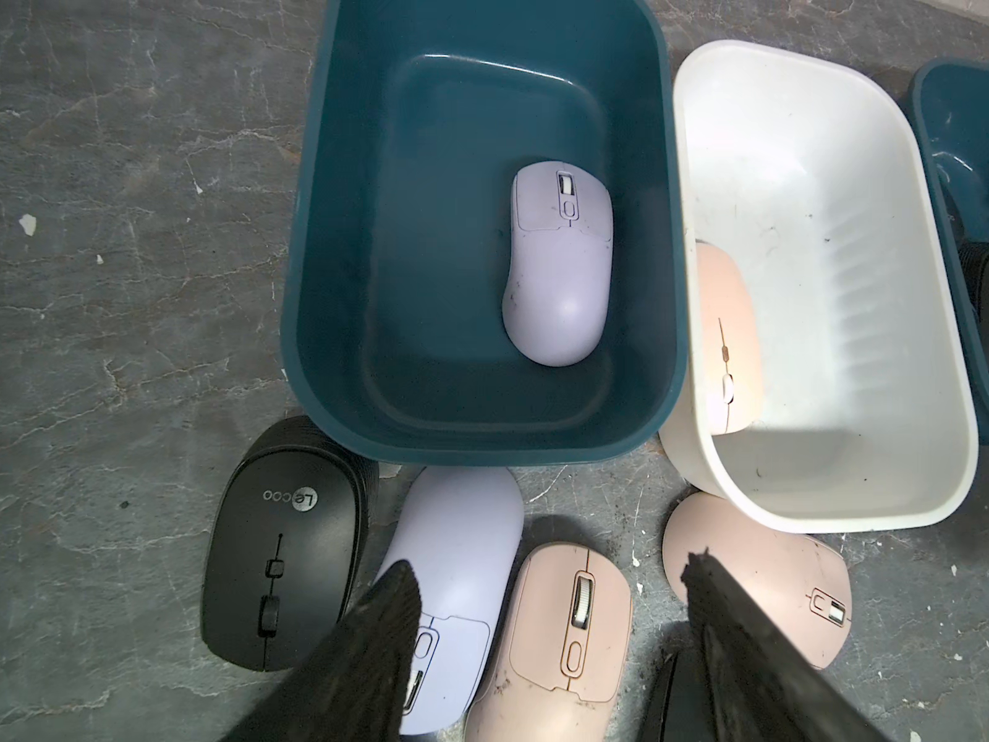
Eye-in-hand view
How far must I translate sideways so my jaws align with the white bin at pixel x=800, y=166? Tell me briefly.
Around 6.9in to the right.

The white bin: how far in front of the fingers, along the direction the hand points? Tell me briefly.
Close to 10.2in.

vertical distance from gripper axis to the white bin (tool frame)? Tell me briefly.
Shift 2.6in up to line up.

